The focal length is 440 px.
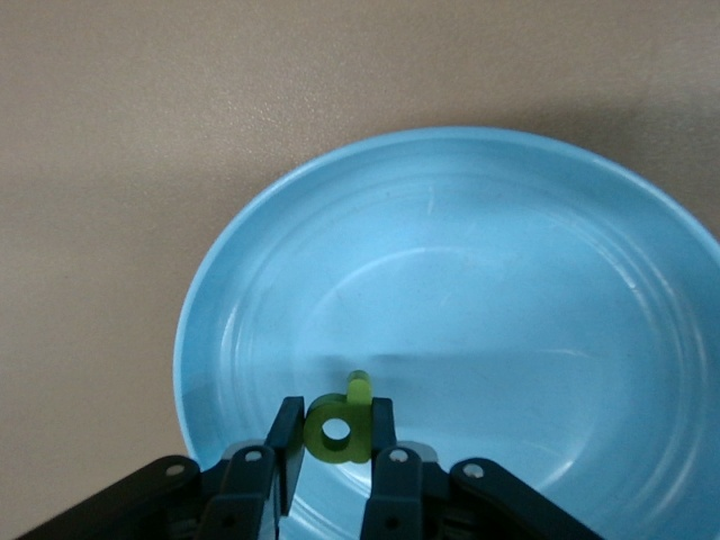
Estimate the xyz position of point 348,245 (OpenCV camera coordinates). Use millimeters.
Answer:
(-6, -11, 159)

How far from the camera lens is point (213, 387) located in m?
0.174

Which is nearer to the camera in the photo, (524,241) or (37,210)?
(524,241)

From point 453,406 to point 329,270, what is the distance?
0.073 metres

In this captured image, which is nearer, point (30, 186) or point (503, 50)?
point (503, 50)

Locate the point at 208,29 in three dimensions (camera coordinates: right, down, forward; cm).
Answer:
(-5.4, -8.6, 15.1)

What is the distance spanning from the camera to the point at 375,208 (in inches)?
5.96

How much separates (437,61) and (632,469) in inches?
6.46

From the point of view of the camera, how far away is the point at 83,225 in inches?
7.15

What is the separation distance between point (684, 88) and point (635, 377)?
3.81 inches

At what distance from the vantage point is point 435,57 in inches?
5.59

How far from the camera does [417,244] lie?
0.156m

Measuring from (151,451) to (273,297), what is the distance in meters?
0.113

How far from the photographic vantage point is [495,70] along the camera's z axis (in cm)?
14.0

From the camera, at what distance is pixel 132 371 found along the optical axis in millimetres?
199

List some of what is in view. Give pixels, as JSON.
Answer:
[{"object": "translucent-looking chunky green plastic letter", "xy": [339, 428]}]

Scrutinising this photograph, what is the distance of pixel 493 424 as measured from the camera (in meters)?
0.171
